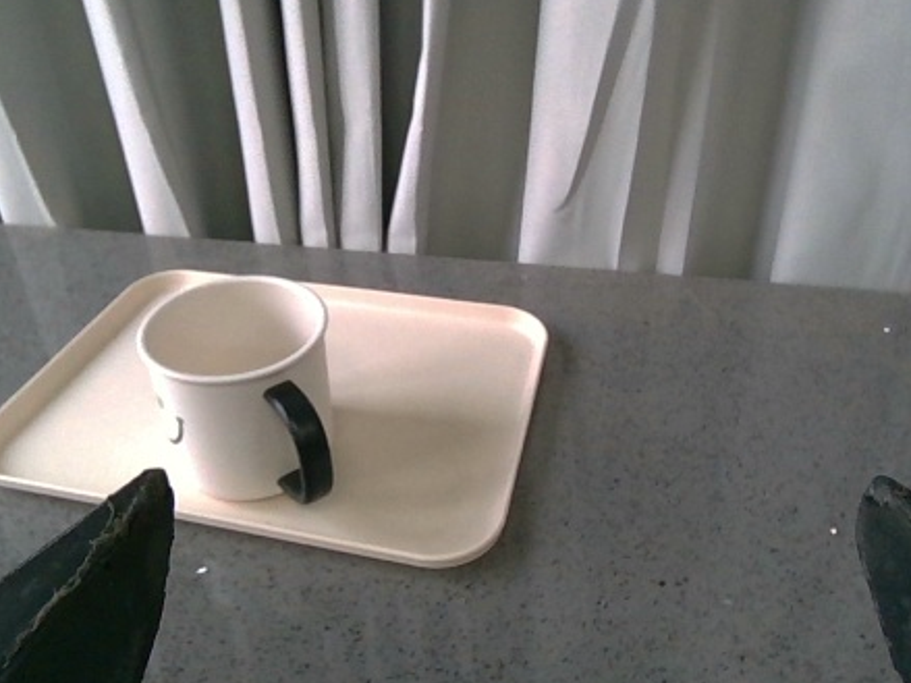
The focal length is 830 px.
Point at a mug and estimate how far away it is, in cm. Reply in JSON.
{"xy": [233, 356], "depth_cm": 45.9}
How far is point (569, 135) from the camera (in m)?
0.562
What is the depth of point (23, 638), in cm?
6.9
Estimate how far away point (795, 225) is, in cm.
58.6
